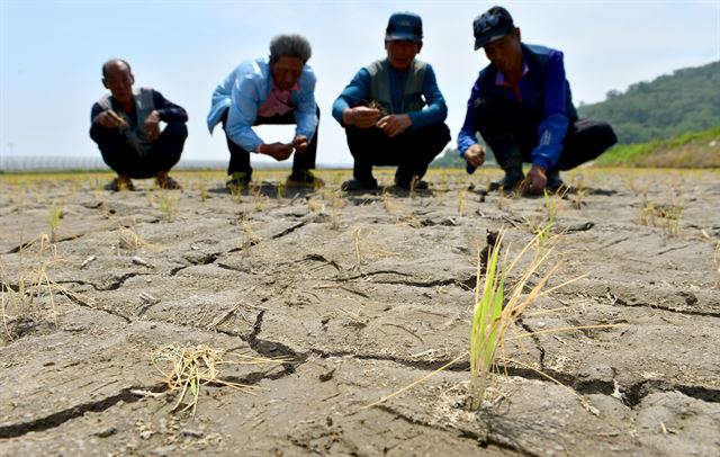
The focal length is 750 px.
Question: Tell me the actual length of the man wearing black cap at column 525, row 110. Give it in meters. Number only.
Answer: 1.03

Question: Measure the width of the navy baseball cap at column 492, row 26 from the image. Give it in meters. Number only.
Answer: 0.15

Question: Looking at the man wearing black cap at column 525, row 110, how wide is it (meters)? Number only.
Answer: 0.65

Question: Find the depth of the man wearing black cap at column 525, row 110. Give it in meters. Number only.
Answer: 4.17

Question: depth from camera for the navy baseball cap at column 492, row 26
Give it in meters. Number only.
Answer: 3.74

Question: Quick check: how far is the man wearing black cap at column 525, row 110 from the navy baseball cap at column 492, row 26 (meters)? Number only.
Answer: 0.62

